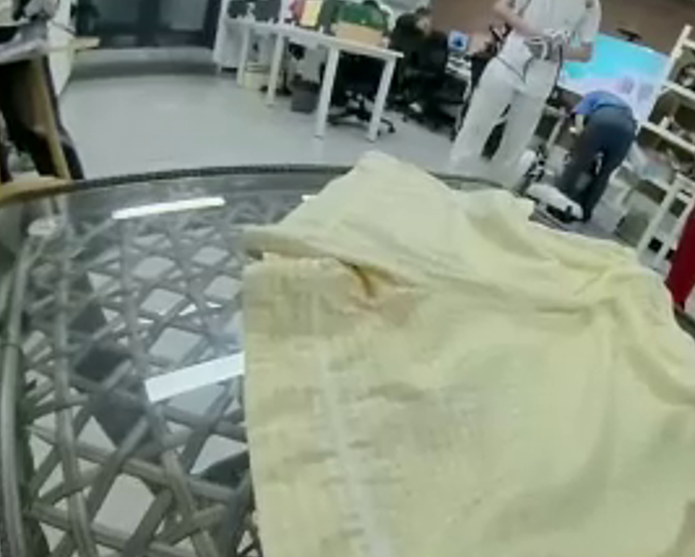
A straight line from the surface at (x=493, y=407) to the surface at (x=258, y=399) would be 11 cm long.
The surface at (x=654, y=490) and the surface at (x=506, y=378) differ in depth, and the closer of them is the surface at (x=654, y=490).
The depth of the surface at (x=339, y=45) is 297 cm.
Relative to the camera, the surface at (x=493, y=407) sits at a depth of 19 cm.
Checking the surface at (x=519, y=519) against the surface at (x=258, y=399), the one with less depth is the surface at (x=519, y=519).
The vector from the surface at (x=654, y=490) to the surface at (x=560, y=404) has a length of 7 cm.
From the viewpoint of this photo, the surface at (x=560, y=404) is 19 cm away.
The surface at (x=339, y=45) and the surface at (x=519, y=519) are 338 cm apart.
